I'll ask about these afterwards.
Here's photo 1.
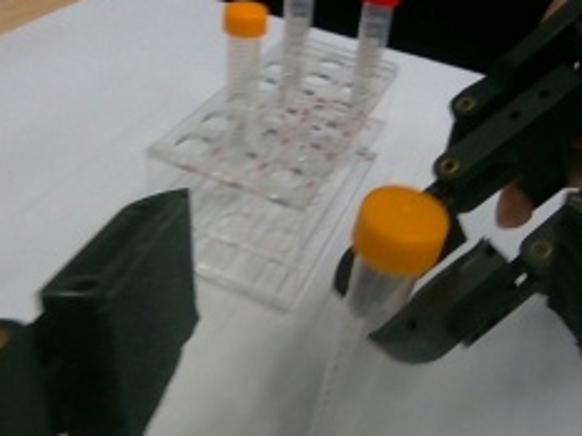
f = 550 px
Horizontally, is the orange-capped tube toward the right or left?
right
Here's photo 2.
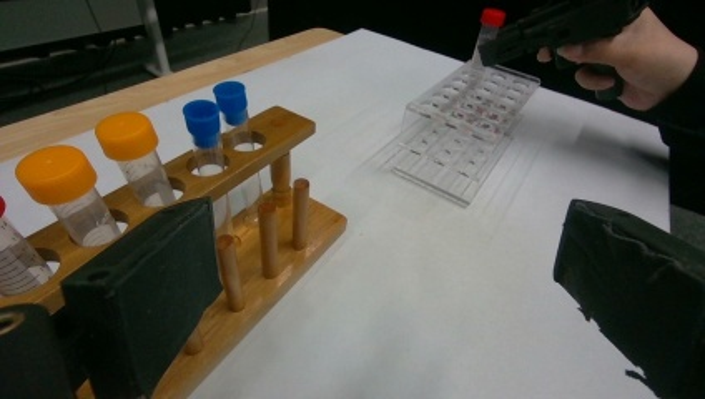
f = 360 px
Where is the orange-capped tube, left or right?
left
